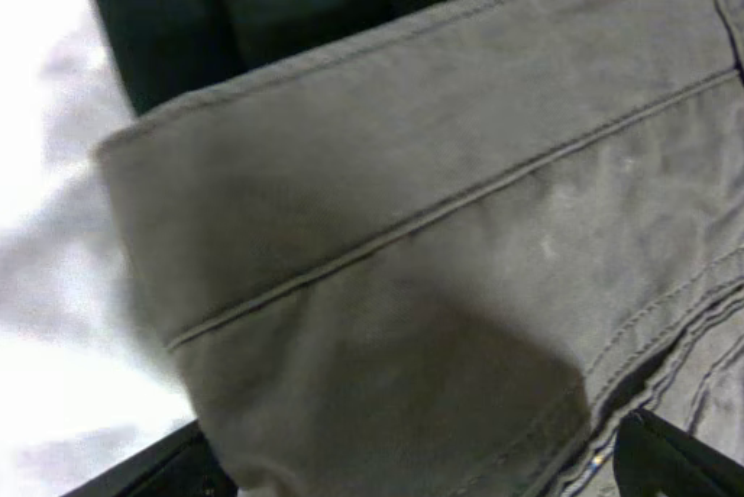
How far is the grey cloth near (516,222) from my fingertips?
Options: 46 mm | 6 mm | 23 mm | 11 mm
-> 46 mm
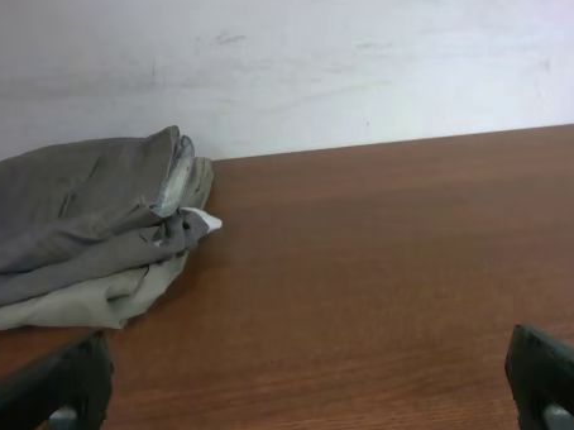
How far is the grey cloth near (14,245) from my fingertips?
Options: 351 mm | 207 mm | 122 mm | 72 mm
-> 351 mm
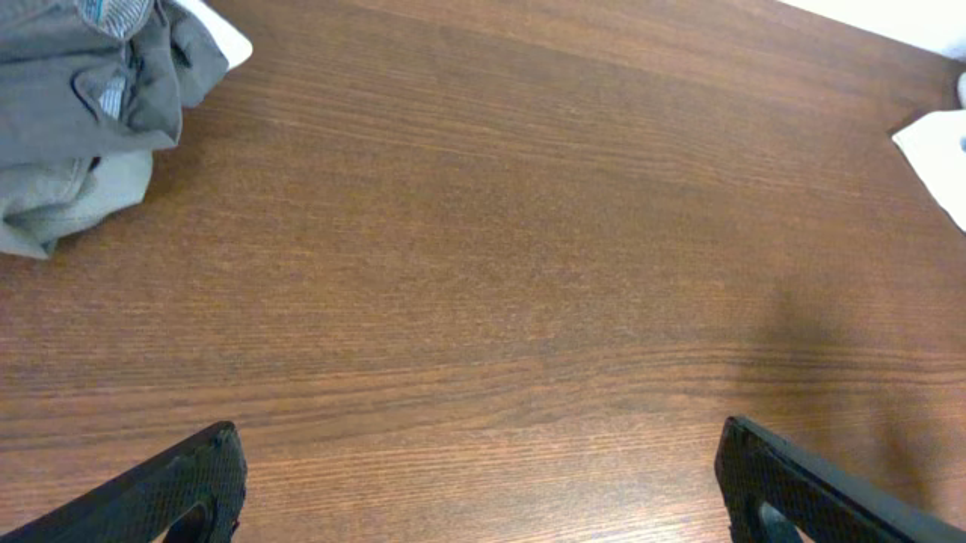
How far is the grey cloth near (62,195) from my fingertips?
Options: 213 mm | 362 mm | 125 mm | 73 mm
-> 213 mm
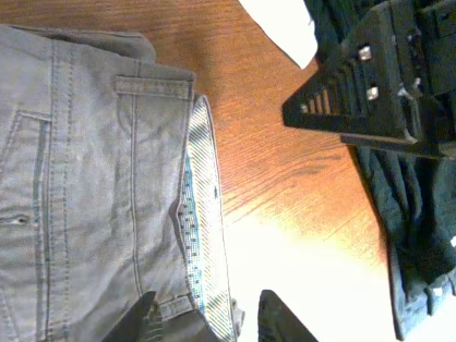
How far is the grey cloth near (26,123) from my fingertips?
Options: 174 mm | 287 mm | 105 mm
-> 174 mm
